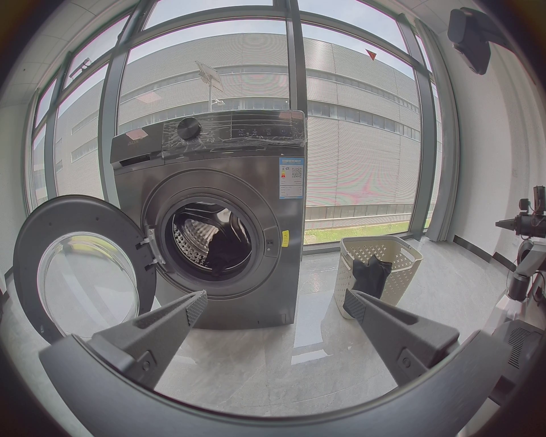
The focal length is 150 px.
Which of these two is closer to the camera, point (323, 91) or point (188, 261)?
point (188, 261)

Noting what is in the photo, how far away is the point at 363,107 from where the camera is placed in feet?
2.88

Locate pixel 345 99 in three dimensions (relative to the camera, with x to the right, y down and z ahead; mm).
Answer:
(544, -883, 847)

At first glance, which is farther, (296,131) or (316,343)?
(316,343)

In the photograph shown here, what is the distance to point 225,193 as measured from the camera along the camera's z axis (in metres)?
0.38

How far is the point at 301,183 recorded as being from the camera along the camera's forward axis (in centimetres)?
39.4

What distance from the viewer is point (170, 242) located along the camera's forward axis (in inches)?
17.65

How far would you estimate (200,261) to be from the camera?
0.53 meters

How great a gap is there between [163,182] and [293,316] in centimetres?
69.8

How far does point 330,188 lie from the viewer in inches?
42.09

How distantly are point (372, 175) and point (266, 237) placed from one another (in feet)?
3.75

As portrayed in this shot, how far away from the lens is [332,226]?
3.945 ft

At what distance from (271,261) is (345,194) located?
92.8 cm

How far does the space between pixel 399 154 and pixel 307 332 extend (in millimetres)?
1596

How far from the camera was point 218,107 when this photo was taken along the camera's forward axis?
812mm

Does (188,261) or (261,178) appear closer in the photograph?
(261,178)

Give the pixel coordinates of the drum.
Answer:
(218, 242)

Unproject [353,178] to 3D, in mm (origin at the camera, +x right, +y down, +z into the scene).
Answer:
(642, -312, 1063)
